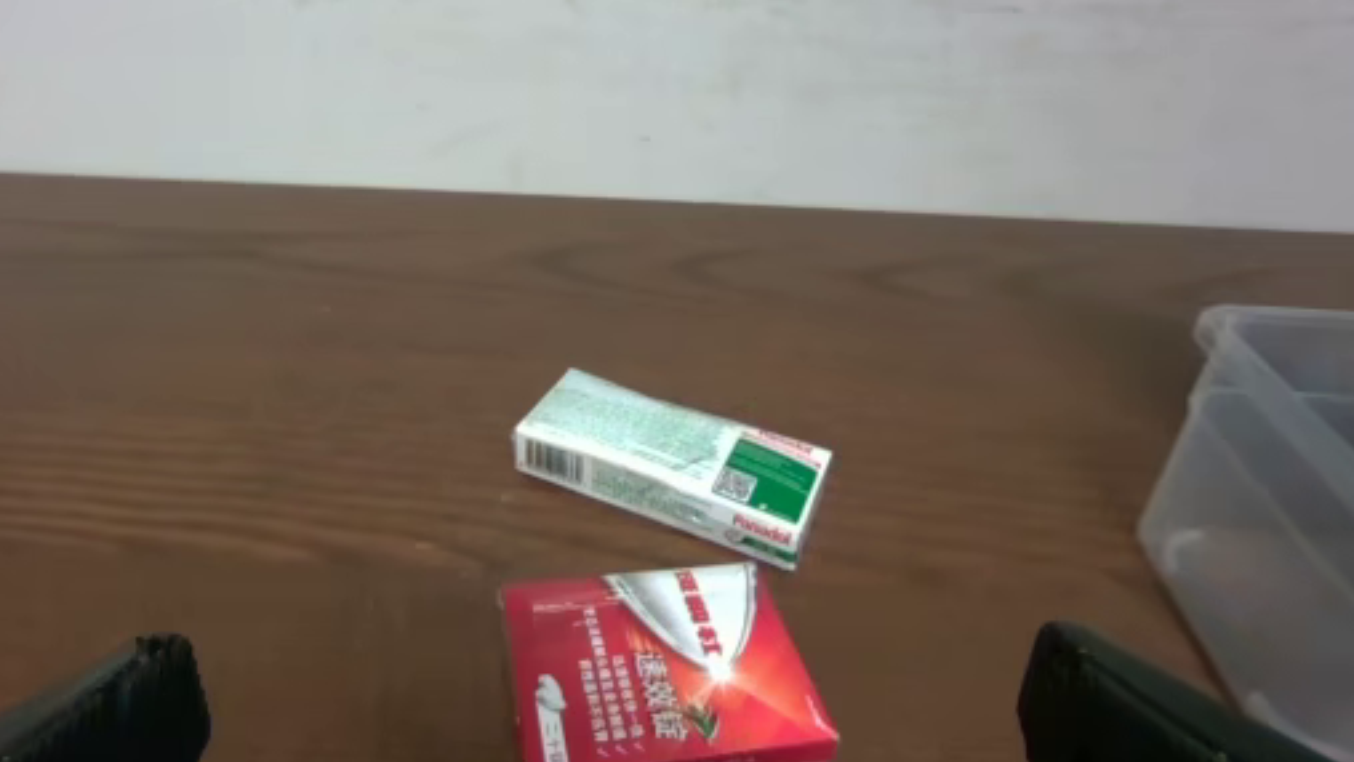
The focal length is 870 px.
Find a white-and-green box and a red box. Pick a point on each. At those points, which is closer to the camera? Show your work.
White-and-green box: pixel (683, 467), depth ≈ 33.0 cm
Red box: pixel (673, 720), depth ≈ 23.3 cm
Compare the depths: 23.3 < 33.0
Closer to the camera: red box
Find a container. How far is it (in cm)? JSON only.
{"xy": [1323, 590], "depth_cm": 24.8}
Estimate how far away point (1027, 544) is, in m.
0.343
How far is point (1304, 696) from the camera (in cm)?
25.6
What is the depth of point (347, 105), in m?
0.574
